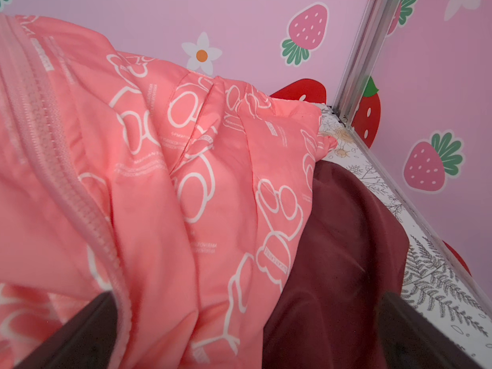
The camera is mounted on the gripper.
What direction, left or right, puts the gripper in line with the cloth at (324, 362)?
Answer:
Right
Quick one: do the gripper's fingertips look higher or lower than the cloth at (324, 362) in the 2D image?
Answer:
Higher
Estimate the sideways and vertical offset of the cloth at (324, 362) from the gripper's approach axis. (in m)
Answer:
0.046 meters to the right and 0.081 meters down
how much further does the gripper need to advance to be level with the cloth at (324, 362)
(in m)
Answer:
0.026 meters
